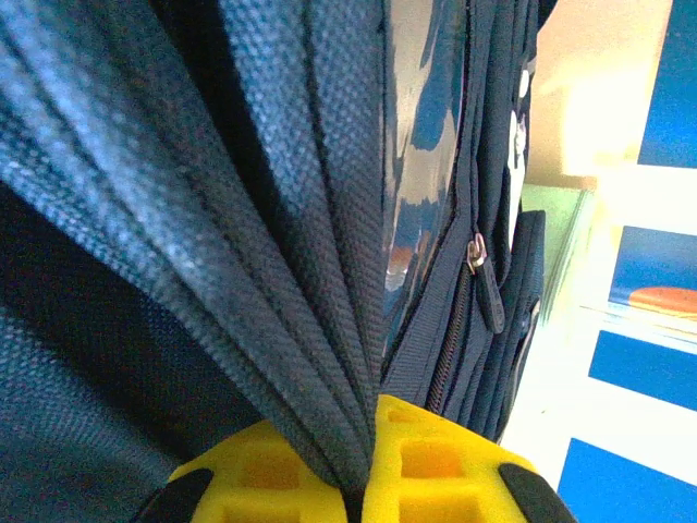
Next: depth of pixel 645,316 minus depth of pixel 592,181.
A) 42.8 cm
B) 84.3 cm
C) 21.8 cm
Answer: C)
Pixel 601,252 from pixel 493,471, distance?
A) 71.2 cm
B) 136.2 cm
Answer: A)
Distance between pixel 48,444 and pixel 449,450 please
A) 6.5 cm
B) 9.2 cm
Answer: A)
Camera-to-pixel 449,450 range?
A) 6.9 cm
B) 12.4 cm
C) 22.2 cm
D) 3.9 cm
Answer: A)
How far away from the viewer does pixel 269,457 sit?
A) 31.1 cm
B) 14.7 cm
C) 6.9 cm
Answer: C)
Work out whether pixel 48,444 or pixel 601,252 is the more distant one.
A) pixel 48,444
B) pixel 601,252
Answer: B)
